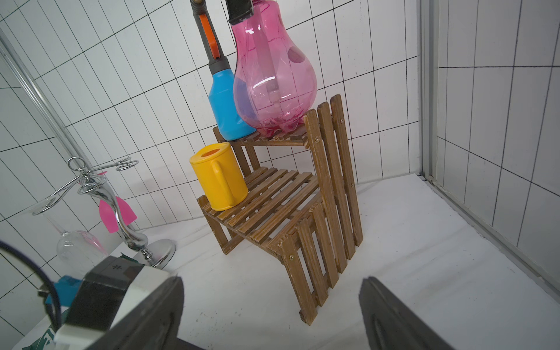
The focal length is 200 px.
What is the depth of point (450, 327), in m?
0.268
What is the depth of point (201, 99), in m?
0.632
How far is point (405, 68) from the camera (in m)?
0.517
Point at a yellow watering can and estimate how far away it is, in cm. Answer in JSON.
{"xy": [213, 162], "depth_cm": 38.8}
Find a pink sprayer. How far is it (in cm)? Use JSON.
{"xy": [275, 83], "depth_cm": 29.3}
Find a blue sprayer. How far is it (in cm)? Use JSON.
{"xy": [234, 128], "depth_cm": 41.3}
